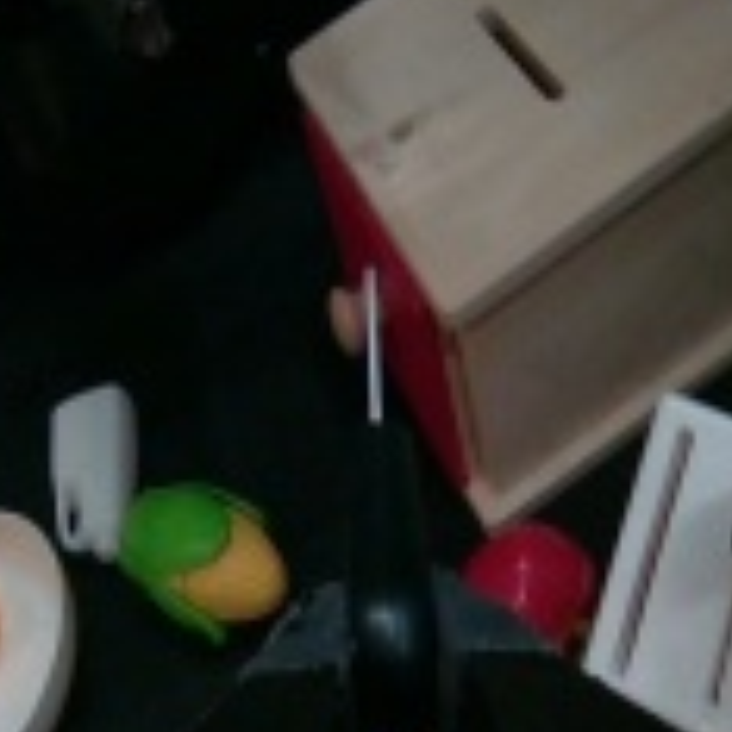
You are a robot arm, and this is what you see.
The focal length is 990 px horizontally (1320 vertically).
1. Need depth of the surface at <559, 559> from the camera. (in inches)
About 13.8 inches.
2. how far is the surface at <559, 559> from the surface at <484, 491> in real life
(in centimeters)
About 6.5 centimeters.
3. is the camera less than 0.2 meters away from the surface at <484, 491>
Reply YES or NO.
NO.
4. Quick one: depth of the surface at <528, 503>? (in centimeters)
About 40.6 centimeters.
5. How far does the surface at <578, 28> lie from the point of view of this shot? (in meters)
About 0.391 meters.
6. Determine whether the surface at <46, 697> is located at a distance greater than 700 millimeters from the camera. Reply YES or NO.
NO.
